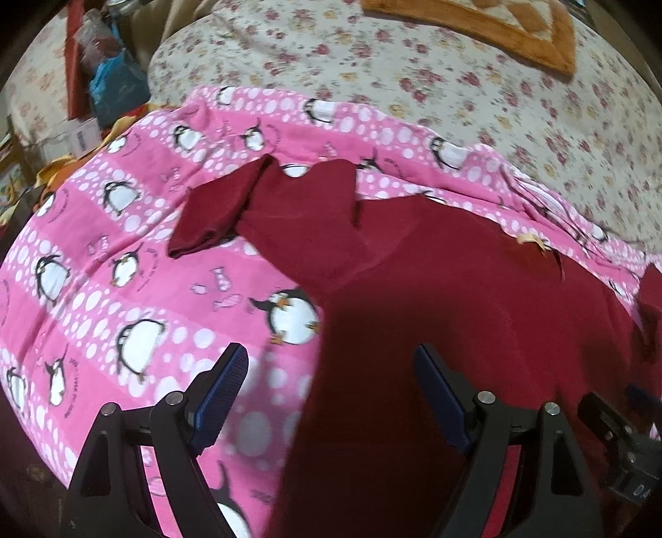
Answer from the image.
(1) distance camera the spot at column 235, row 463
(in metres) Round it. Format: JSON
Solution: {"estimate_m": 0.10}
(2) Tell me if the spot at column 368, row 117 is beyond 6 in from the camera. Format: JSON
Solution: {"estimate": true}
